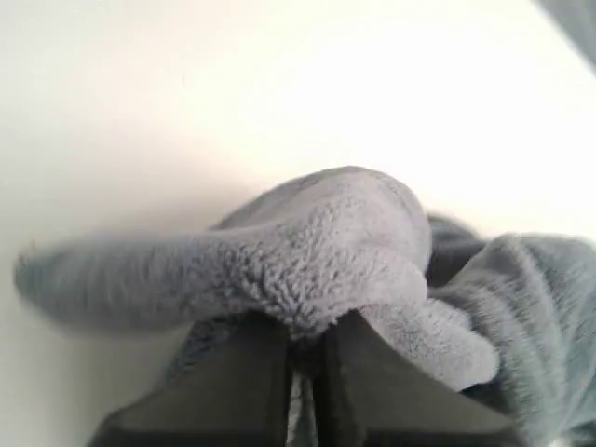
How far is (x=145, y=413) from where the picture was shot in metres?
0.06

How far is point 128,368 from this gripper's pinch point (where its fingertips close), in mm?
209

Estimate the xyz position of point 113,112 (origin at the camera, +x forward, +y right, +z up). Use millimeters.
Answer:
(361, -144, 72)

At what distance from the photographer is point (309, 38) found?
43.0 cm

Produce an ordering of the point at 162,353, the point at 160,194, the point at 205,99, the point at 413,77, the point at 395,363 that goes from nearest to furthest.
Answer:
the point at 395,363 → the point at 162,353 → the point at 160,194 → the point at 205,99 → the point at 413,77

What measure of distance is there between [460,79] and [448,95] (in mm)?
26

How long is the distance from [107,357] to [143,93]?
203mm

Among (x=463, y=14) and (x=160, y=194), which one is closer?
(x=160, y=194)

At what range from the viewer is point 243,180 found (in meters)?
0.36

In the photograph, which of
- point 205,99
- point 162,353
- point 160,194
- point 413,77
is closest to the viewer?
point 162,353

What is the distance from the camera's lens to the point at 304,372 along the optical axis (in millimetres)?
103

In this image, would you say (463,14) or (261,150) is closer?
(261,150)

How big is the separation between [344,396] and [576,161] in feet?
1.48

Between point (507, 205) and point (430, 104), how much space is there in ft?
0.37

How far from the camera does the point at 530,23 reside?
0.50 metres

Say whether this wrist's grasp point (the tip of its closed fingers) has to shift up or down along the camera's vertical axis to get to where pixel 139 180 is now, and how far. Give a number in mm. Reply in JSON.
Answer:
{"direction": "up", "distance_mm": 52}

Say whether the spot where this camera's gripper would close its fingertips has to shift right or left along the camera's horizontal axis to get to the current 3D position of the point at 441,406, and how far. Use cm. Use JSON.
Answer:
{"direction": "right", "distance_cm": 1.7}

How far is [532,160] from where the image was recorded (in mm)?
420

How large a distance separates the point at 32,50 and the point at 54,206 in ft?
0.46

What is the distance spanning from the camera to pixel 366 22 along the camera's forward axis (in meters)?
0.45

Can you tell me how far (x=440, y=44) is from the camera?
46.1cm

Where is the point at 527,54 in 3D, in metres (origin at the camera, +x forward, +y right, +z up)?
(0.480, 0.238, 0.156)

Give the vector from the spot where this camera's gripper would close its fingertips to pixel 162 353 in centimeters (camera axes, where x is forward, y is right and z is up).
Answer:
(17.4, -8.7, -6.1)

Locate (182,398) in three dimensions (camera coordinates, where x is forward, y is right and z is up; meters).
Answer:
(0.062, -0.015, -0.026)

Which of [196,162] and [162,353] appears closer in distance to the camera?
[162,353]

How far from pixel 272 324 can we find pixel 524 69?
1.558 ft

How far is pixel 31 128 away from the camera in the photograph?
13.45 inches
